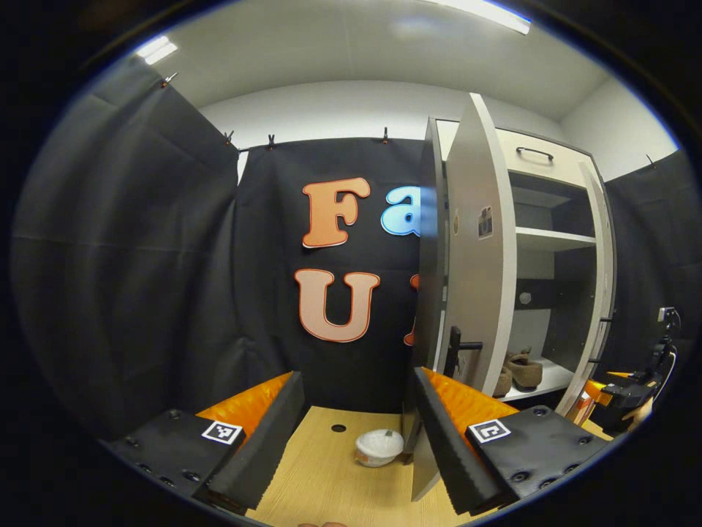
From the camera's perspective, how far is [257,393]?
10.4 cm

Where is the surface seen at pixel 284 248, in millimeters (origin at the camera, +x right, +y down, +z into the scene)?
(-279, -71, 946)

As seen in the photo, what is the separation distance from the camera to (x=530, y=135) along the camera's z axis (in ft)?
1.329

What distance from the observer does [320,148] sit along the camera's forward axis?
3.204 ft

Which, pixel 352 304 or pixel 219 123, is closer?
pixel 352 304

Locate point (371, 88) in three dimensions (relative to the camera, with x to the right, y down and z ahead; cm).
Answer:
(12.8, -135.6, 116.9)

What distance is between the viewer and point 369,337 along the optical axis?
2.806ft

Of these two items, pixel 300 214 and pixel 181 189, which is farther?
pixel 300 214

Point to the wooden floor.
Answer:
[328, 483]

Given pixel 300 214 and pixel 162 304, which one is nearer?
pixel 162 304

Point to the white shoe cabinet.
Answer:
[547,157]

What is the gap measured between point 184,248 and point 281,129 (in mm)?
904

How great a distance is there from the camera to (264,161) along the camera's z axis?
986 millimetres

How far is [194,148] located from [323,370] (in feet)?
3.780

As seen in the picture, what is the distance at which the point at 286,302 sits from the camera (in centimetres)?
92.4

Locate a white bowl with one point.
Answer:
(379, 447)

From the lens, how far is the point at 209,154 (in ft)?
2.488

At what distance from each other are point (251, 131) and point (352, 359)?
4.818ft

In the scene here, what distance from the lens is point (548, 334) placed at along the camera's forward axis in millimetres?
594

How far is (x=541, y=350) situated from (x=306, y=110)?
1.766 m
